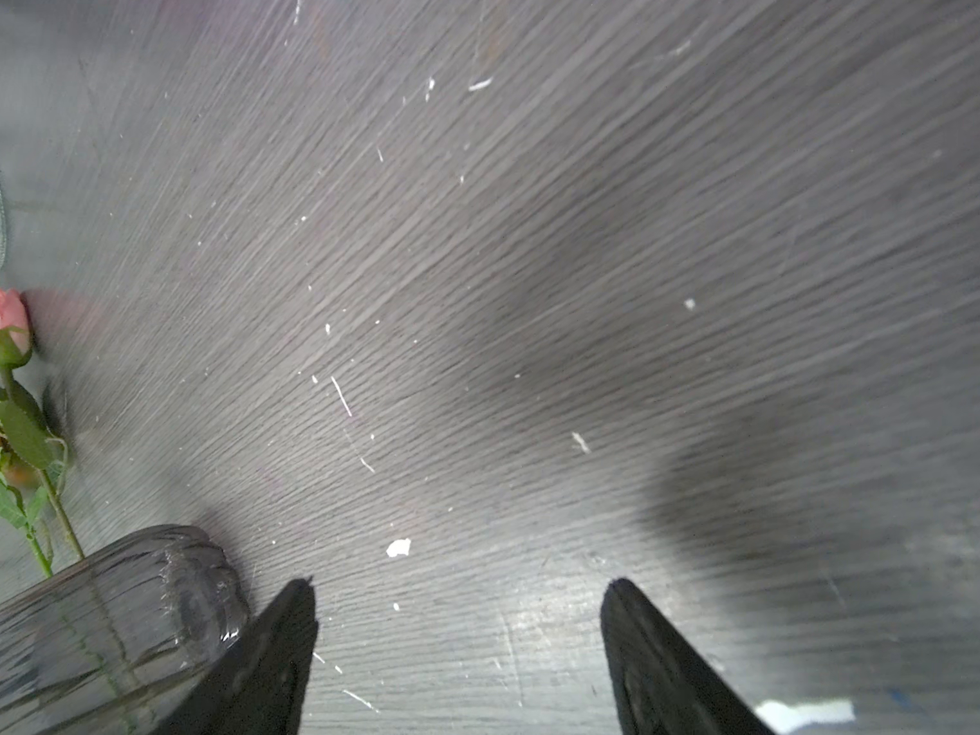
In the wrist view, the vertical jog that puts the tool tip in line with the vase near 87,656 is 4 inches down.
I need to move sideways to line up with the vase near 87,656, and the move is 6 inches left.
